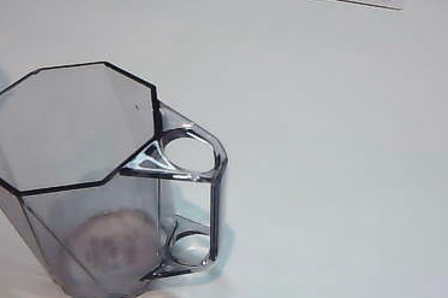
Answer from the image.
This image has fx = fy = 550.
- Looking at this photo's reflection in a mirror, which side of the picture is the mug on, right or left? Answer in JSON.
- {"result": "right"}
- To hide the mug, which half of the photo should you cover, the left or right? Answer in JSON.
- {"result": "left"}
